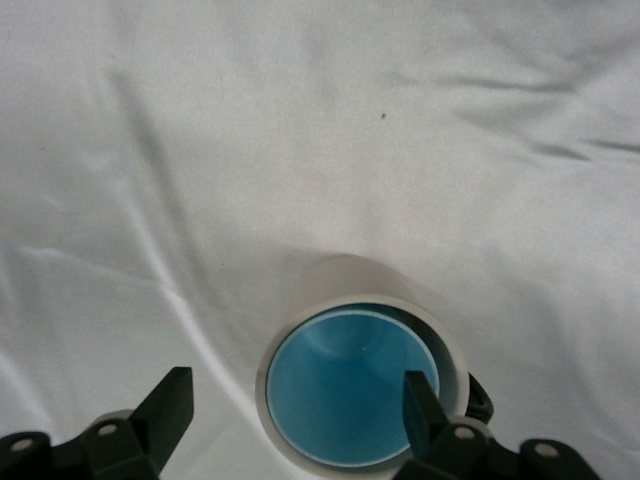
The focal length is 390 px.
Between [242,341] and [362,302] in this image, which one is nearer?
[362,302]

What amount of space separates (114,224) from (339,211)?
13.9 centimetres

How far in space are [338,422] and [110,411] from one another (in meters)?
0.171

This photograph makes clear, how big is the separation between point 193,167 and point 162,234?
0.152 ft

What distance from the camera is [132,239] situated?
0.789ft

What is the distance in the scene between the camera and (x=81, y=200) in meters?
0.235

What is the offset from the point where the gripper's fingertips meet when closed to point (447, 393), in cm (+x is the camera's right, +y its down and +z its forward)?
(6.7, 0.6, 1.3)

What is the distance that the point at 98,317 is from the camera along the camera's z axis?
0.822 feet

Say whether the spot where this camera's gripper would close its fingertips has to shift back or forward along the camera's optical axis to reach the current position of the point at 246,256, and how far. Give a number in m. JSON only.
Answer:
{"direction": "forward", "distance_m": 0.080}

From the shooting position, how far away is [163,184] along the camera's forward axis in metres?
0.234

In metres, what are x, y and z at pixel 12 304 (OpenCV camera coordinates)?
(-0.201, 0.039, 0.248)

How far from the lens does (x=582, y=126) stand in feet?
0.757

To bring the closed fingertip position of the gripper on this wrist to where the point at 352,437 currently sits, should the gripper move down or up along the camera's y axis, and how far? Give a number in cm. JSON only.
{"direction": "down", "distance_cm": 3.1}

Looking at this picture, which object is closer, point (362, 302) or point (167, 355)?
point (362, 302)

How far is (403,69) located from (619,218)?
16.5cm

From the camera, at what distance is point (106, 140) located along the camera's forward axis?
0.228 meters

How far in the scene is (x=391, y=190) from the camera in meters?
0.237

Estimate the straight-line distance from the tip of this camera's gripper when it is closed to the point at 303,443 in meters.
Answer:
0.030

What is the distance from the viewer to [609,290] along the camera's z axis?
0.827 ft

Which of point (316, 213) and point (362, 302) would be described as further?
point (316, 213)

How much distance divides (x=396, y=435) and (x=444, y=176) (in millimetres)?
147

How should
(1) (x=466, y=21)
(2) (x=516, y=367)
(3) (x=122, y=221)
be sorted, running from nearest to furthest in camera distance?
1. (1) (x=466, y=21)
2. (3) (x=122, y=221)
3. (2) (x=516, y=367)

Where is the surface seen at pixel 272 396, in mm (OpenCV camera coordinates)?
(-22, 67, 171)

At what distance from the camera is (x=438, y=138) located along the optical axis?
231 mm

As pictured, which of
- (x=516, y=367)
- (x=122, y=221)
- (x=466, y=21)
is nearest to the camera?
(x=466, y=21)

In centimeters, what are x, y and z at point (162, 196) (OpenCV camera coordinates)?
(-9.8, -2.9, 23.6)

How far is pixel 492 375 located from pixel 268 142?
21.3 cm
